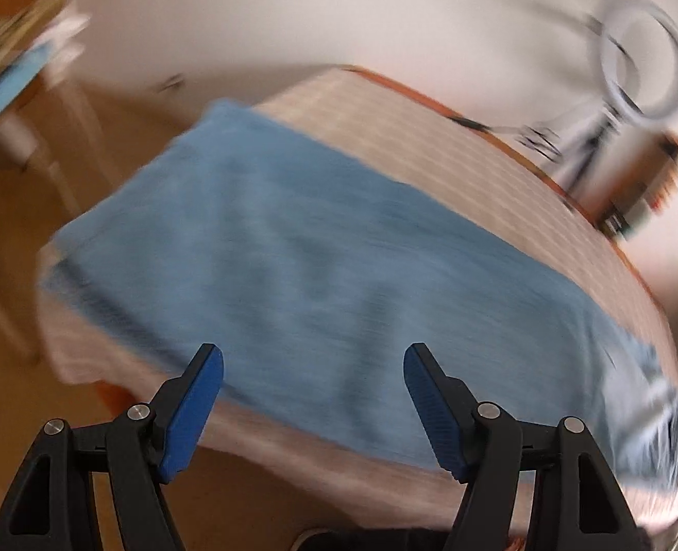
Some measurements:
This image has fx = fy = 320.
deeper object, the pants at pixel [299, 253] vs the bed at pixel [397, 128]	the bed
distance camera to point [484, 355]	21.8 centimetres
farther item, point [397, 432] vs point [431, 226]	point [431, 226]
